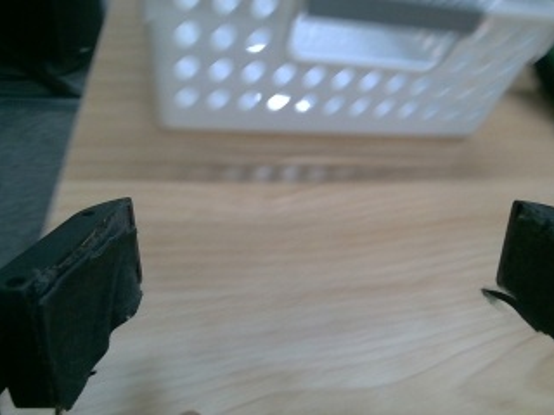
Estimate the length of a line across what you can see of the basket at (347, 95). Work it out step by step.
Real size ≈ 19.0 cm
Edge pixels: (154, 69), (520, 69)
Apparent size = 520 - 154 = 366 px
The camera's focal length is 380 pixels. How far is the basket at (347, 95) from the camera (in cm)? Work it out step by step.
Depth = focal length × real size / apparent size = 380 × 19.0 / 366 = 19.7 cm
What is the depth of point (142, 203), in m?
0.165
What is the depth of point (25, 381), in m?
0.060
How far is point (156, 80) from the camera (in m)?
0.177
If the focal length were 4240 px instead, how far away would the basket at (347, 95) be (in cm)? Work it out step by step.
Depth = focal length × real size / apparent size = 4240 × 19.0 / 366 = 220.1 cm
